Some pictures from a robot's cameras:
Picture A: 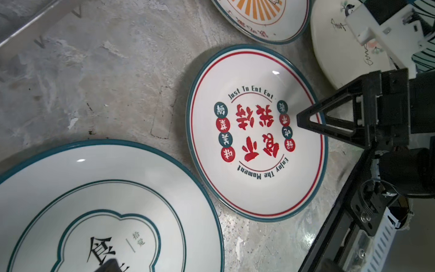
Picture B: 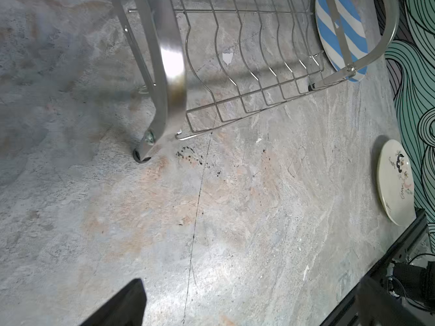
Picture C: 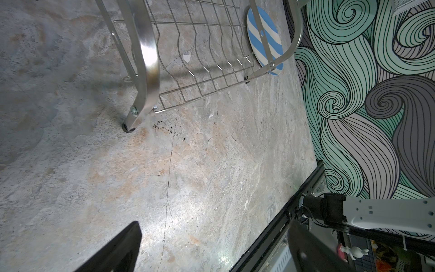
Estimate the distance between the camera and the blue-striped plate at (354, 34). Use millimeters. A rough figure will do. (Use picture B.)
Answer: about 473 mm
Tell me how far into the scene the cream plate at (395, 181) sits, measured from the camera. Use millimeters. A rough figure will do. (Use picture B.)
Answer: about 496 mm
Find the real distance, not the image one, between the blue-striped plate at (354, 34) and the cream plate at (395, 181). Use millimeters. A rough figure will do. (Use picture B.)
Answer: about 354 mm
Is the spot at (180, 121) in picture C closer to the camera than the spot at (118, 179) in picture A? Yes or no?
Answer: no
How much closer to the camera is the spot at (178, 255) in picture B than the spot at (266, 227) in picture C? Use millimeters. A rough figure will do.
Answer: 152 mm
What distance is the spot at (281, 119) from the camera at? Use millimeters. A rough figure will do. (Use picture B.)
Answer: about 332 mm
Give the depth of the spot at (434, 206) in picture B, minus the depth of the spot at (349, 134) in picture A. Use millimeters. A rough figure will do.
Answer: 358 mm
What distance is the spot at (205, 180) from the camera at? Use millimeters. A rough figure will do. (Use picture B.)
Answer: about 262 mm
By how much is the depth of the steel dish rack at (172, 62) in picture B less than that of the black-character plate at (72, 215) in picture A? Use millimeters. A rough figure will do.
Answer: 68 mm
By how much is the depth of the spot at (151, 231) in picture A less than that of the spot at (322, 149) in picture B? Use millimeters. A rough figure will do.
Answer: 181 mm
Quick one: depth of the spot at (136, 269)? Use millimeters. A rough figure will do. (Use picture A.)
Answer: about 182 mm
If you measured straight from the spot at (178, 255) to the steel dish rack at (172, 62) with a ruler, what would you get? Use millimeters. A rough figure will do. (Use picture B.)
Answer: about 190 mm
